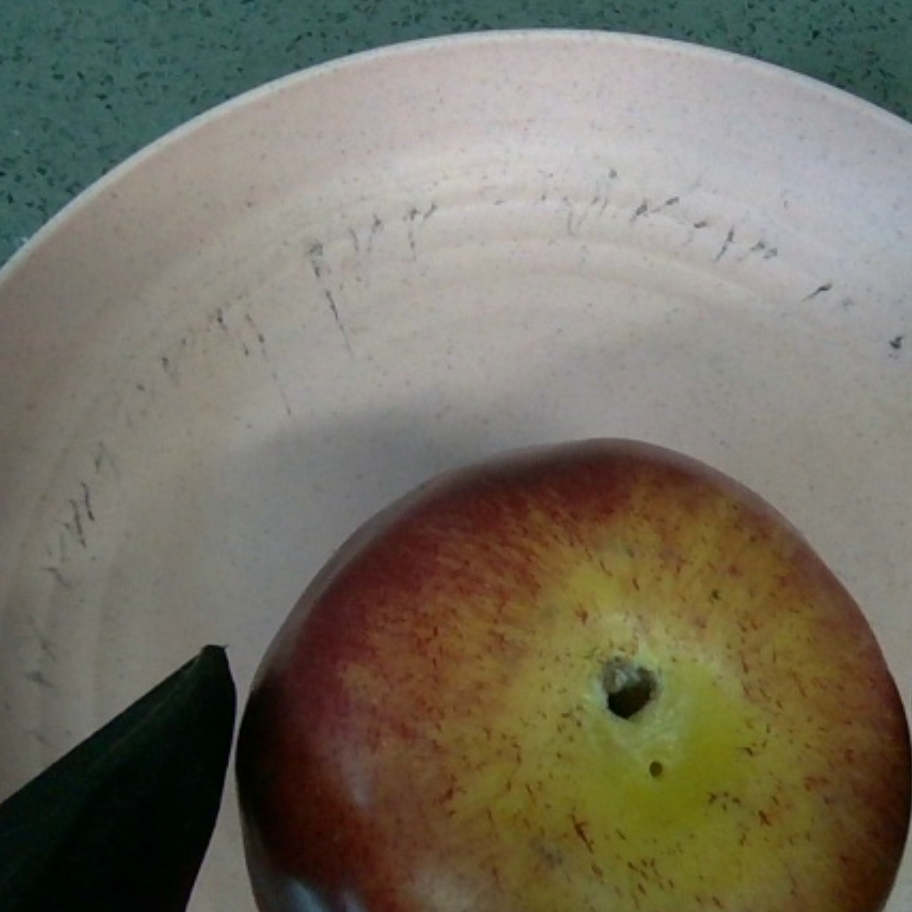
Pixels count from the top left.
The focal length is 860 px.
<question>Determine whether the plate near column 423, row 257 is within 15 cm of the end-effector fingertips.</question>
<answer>yes</answer>
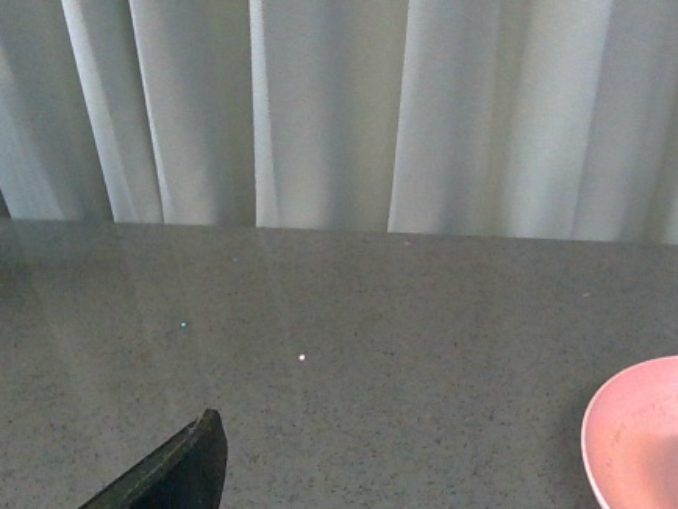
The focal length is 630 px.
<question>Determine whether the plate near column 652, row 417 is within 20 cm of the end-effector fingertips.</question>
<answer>no</answer>
